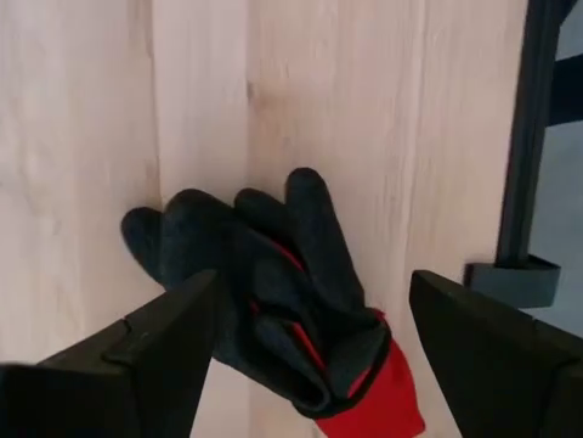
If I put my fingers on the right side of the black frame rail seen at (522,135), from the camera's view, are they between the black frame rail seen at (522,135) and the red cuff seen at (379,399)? no
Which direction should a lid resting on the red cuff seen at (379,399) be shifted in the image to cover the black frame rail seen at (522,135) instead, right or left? right
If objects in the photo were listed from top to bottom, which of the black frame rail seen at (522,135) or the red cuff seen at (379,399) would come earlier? the black frame rail
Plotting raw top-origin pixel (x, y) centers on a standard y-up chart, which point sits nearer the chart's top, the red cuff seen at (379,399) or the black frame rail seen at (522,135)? the red cuff
